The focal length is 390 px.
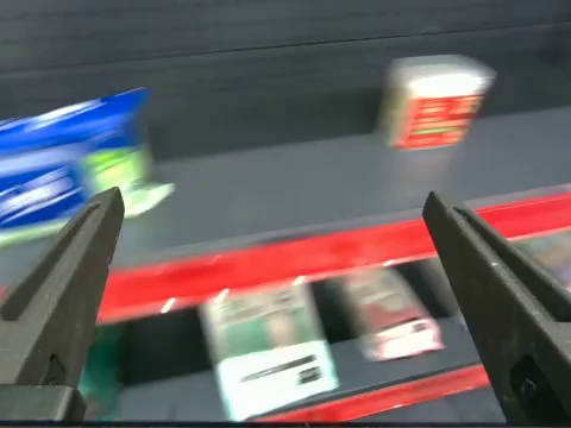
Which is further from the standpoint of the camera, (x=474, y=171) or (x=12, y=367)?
(x=474, y=171)

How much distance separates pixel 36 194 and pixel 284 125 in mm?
297

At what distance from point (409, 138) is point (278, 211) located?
17.7 cm

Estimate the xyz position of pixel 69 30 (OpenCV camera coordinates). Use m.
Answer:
(-0.273, -0.233, 0.466)

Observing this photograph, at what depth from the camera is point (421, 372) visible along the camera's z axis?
0.70m

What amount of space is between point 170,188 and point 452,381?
612mm

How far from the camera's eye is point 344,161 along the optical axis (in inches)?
17.29

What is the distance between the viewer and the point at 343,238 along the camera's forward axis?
0.36 m

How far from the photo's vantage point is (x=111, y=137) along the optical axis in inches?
11.73

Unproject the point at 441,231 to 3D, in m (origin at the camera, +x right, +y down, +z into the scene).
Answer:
(0.048, 0.005, 0.127)

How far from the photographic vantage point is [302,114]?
51.6 cm

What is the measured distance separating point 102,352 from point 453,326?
63.0cm

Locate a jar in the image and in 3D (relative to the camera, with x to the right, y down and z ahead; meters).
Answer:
(437, 101), at (0.153, -0.115, 0.417)

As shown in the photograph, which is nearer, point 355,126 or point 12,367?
point 12,367

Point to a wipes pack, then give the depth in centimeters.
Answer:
(22, 172), 28.7 centimeters

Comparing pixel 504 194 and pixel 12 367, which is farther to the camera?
pixel 504 194

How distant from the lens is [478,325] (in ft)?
0.35

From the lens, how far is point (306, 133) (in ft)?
1.58

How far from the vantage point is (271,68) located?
1.855 feet
